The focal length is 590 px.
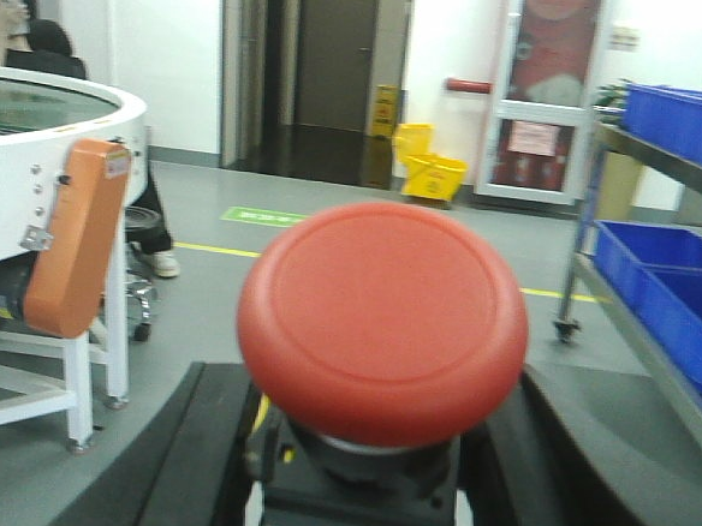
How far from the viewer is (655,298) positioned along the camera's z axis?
1.705 metres

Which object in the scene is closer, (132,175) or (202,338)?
(132,175)

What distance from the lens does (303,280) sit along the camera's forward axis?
82 mm

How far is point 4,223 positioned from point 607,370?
206.1 centimetres

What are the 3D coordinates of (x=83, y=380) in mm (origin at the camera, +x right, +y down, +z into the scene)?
(-679, 298, 1541)

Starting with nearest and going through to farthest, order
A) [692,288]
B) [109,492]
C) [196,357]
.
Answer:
[109,492] < [692,288] < [196,357]

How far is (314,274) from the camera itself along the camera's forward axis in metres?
0.083

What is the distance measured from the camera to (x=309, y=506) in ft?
0.294

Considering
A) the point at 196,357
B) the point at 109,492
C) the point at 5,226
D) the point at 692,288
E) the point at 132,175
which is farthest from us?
the point at 196,357

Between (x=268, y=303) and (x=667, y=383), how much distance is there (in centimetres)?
166.3

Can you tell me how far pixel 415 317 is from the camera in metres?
0.079

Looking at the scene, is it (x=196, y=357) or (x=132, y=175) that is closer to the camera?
(x=132, y=175)

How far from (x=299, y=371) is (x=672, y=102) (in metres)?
1.941

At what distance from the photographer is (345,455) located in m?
0.083

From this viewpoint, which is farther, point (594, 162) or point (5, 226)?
point (594, 162)

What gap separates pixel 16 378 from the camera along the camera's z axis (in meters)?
1.536

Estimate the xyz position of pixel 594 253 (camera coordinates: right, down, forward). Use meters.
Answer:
(0.905, -0.034, 2.200)

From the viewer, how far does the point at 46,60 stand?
9.462 feet

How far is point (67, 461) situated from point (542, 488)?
1721mm

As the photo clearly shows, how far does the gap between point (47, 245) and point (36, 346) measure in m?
0.592

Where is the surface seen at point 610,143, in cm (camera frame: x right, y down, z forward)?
(89.4, -41.4, 203.6)

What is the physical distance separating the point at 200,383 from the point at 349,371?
35 millimetres

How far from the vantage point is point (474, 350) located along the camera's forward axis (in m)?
0.076
